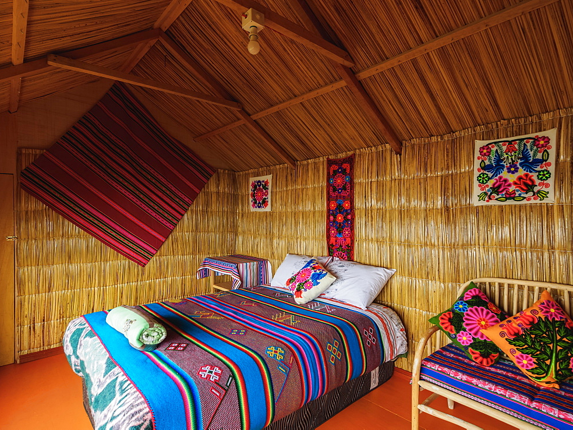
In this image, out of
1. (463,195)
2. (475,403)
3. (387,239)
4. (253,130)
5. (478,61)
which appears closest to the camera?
(475,403)

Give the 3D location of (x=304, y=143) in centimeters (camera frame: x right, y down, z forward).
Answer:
(21, -83, 380)

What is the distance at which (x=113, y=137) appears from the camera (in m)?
3.98

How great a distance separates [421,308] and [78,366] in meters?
2.75

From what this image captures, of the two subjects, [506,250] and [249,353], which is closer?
[249,353]

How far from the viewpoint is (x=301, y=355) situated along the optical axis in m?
2.12

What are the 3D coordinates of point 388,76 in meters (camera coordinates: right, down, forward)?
(0.80, -1.09, 2.59)

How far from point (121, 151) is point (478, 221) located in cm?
391

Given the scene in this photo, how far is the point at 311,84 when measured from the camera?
2.98 metres

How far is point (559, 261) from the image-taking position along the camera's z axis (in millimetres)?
2269

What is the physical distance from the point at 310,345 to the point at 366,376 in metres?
0.80

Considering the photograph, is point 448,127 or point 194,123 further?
point 194,123

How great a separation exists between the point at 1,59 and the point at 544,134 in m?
3.78

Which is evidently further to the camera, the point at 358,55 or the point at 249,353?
the point at 358,55

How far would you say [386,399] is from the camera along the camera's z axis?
8.58 ft

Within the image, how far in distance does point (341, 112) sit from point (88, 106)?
297 centimetres

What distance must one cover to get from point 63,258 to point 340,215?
314 cm

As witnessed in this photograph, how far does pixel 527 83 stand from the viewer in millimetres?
2187

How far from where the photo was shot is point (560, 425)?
62.2 inches

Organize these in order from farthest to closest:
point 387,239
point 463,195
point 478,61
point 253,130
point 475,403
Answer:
point 253,130 > point 387,239 > point 463,195 > point 478,61 > point 475,403

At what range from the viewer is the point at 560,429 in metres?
1.57

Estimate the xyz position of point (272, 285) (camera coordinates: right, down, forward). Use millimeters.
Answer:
(-166, 820, 3806)

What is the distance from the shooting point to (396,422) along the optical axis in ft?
7.60
